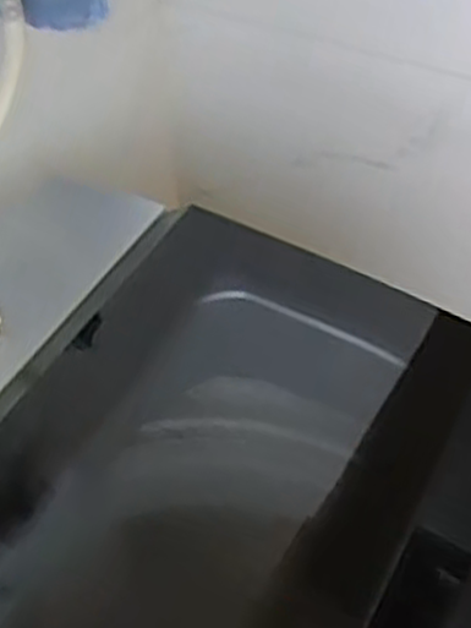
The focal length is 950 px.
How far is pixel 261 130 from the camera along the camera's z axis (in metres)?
1.062

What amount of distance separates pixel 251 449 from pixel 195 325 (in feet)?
0.393

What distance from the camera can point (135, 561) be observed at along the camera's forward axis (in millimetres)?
983

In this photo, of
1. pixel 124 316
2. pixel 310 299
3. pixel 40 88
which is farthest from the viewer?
pixel 40 88

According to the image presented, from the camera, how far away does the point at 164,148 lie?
3.831ft

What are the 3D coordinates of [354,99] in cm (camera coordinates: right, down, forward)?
(12.1, -21.8, 95.8)

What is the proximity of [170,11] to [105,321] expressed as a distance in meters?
0.360

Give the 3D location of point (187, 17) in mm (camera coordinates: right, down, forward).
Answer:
(-52, -323, 1013)

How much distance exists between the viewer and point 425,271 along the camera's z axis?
43.19 inches

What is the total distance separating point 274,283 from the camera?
0.683 m

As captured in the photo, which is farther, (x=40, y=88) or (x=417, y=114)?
(x=40, y=88)

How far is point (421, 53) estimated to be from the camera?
978 mm

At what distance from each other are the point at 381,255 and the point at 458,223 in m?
0.111

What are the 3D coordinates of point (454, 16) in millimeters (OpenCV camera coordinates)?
(218, -296, 938)

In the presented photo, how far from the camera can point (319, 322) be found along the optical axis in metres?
0.679

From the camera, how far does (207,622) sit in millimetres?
968

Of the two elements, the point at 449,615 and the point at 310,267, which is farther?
the point at 310,267

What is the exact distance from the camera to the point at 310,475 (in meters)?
0.773

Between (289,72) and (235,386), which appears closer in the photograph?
(235,386)

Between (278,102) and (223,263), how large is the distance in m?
0.382

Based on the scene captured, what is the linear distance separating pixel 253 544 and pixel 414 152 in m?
0.428

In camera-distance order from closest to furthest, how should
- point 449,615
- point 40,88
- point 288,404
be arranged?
point 449,615 < point 288,404 < point 40,88

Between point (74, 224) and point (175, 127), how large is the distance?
0.334 metres
